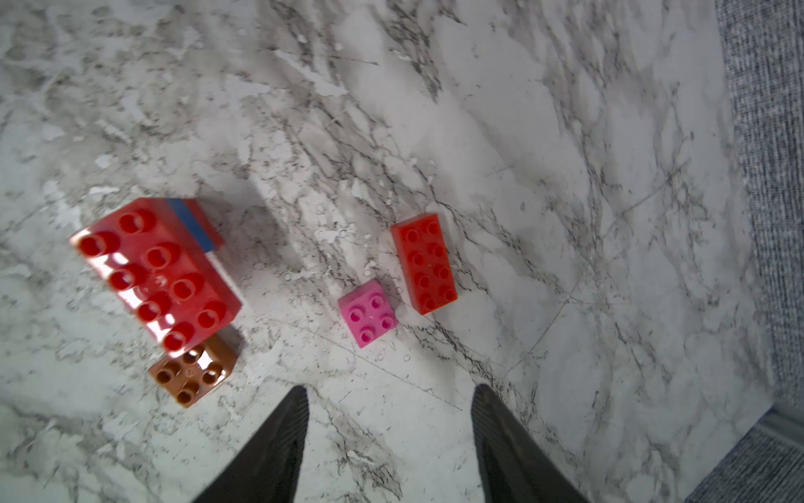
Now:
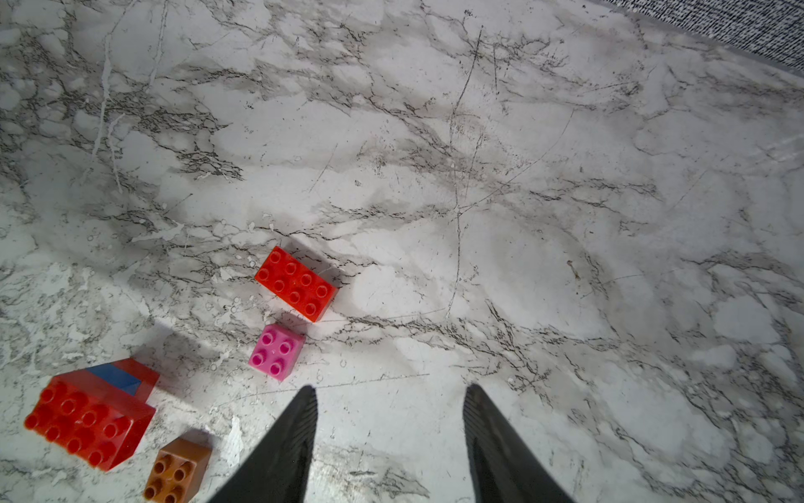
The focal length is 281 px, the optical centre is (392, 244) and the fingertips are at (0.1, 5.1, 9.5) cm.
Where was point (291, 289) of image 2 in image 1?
[426, 272]
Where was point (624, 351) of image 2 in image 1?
[578, 471]
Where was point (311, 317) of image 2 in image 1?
[423, 309]
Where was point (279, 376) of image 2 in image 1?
[363, 344]
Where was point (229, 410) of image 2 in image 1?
[278, 331]
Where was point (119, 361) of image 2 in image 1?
[190, 198]
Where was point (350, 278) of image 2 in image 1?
[460, 288]
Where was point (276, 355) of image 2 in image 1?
[371, 322]
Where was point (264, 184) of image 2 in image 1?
[451, 129]
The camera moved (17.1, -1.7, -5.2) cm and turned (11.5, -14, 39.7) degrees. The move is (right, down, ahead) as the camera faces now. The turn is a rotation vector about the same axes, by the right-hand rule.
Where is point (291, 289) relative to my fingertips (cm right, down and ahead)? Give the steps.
Same point in image 1: (426, 272)
Lens distortion: small
With the camera's turn undone = (426, 272) rotated by (-11.5, 14, -39.7) degrees = (528, 274)
Parallax in x = 528 − 291 = 237 px
Pixels from centre = 528 − 392 = 136 px
Depth = (focal length × move right − pixels from centre × move ahead) / parallax = (281 × 17.1 − 136 × (-5.2)) / 237 = (4805.1 − (-707.2)) / 237 = 5512.3 / 237 = 23.3 cm
Right of the camera ≈ -8.3 cm
Down from the camera ≈ 3.5 cm
Offset = (right, down, depth) − fingertips = (-8.3, 3.5, 23.3) − (0.1, 5.1, 9.5) = (-8.4, -1.6, 13.8) cm
If I closed now, would that point be between the fingertips? no
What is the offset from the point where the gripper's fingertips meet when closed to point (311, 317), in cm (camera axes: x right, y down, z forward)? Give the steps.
Same point in image 1: (423, 309)
Lens distortion: small
With the camera's turn undone = (423, 309) rotated by (-11.5, 14, -39.7) degrees = (556, 309)
Parallax in x = 556 − 311 = 245 px
Pixels from centre = 556 − 392 = 164 px
Depth = (focal length × move right − pixels from centre × move ahead) / parallax = (281 × 17.1 − 164 × (-5.2)) / 245 = (4805.1 − (-852.8)) / 245 = 5657.9 / 245 = 23.1 cm
Right of the camera ≈ -6.6 cm
Down from the camera ≈ 5.6 cm
Offset = (right, down, depth) − fingertips = (-6.6, 5.6, 23.1) − (0.1, 5.1, 9.5) = (-6.7, 0.5, 13.6) cm
If I closed now, would that point be between the fingertips? no
